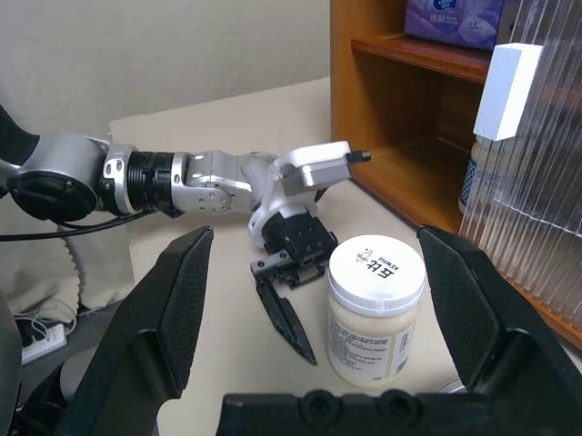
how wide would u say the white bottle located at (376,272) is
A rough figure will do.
50 millimetres
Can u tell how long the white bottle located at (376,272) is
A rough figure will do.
102 millimetres
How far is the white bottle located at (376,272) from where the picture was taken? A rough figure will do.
201 millimetres
